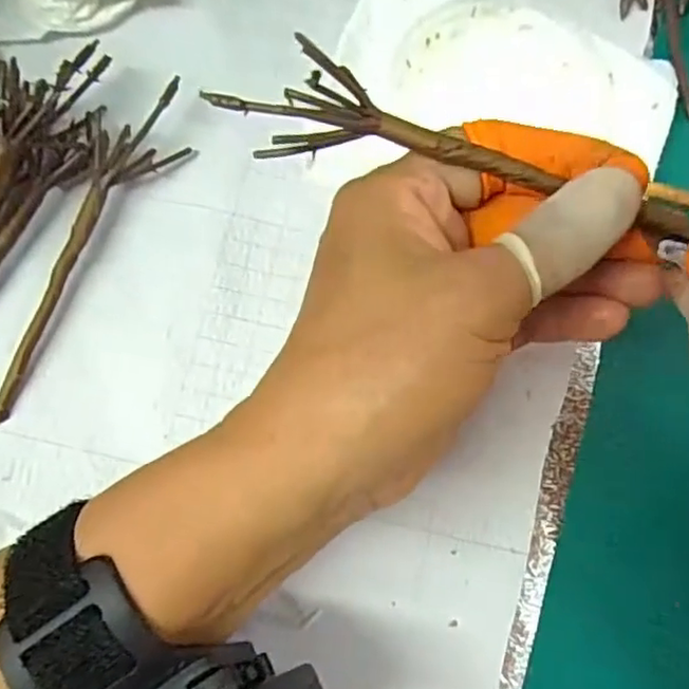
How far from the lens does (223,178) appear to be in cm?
26.4

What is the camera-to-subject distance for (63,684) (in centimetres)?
16.0

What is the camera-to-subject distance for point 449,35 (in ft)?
0.921

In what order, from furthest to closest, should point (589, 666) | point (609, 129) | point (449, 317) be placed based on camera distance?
1. point (609, 129)
2. point (589, 666)
3. point (449, 317)

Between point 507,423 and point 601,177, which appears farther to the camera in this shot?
point 507,423

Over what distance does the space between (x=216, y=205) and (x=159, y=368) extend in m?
0.067

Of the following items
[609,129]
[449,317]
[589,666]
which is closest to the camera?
[449,317]

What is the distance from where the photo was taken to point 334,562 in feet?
0.774

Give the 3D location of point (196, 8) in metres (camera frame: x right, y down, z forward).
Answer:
(-0.063, -0.142, 0.288)

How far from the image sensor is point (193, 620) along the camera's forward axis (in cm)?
16.9

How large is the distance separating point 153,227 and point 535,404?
159mm

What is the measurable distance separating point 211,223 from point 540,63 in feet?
0.497

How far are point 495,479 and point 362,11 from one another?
0.653 feet

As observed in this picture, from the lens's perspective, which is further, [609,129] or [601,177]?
[609,129]

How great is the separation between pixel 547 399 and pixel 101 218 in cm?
18.1

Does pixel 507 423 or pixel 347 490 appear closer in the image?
pixel 347 490

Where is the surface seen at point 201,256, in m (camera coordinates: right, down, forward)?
(-0.054, -0.034, 0.257)

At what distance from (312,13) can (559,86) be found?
110 millimetres

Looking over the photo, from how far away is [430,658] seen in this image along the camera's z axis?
226 mm

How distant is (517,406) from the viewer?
246 millimetres

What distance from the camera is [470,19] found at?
281 millimetres

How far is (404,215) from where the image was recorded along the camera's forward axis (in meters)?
0.172

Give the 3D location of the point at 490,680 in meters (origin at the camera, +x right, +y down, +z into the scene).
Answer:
(0.049, 0.113, 0.221)
